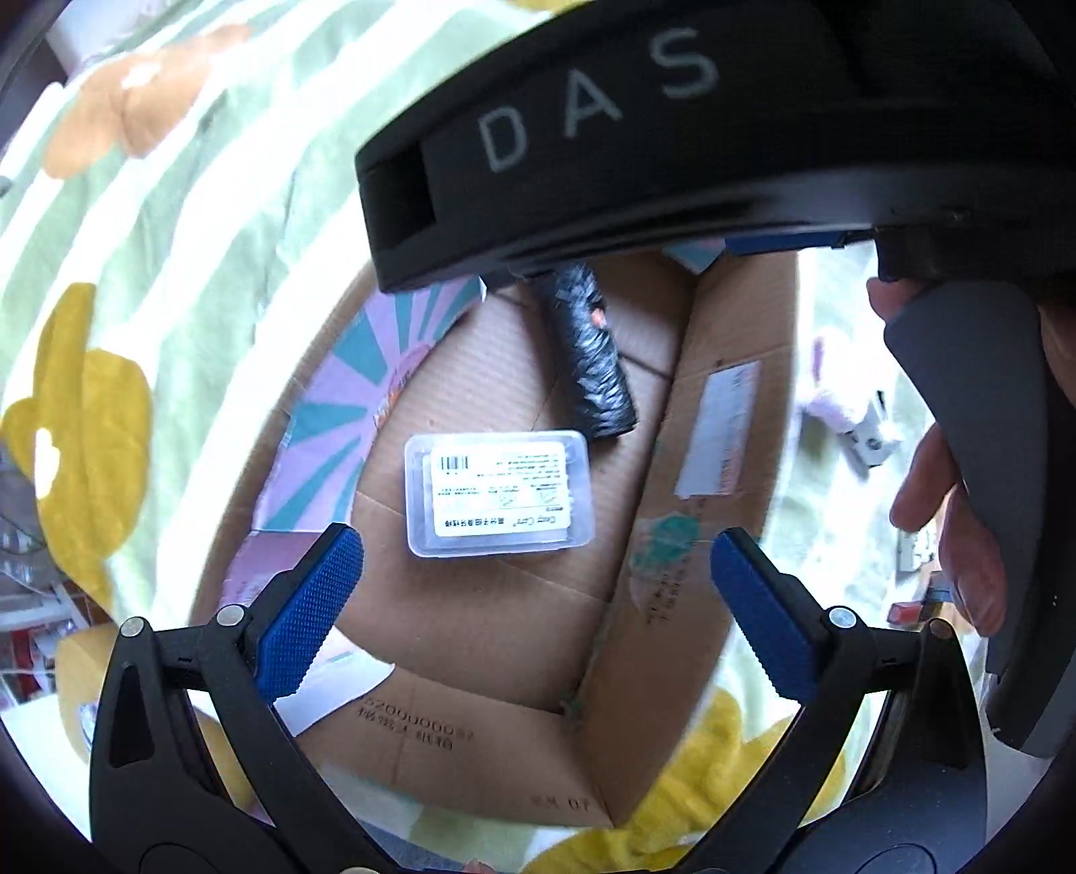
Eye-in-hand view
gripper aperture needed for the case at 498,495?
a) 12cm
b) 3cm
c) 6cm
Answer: c
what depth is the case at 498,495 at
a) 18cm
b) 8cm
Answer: a
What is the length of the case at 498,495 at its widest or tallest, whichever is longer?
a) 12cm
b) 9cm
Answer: b
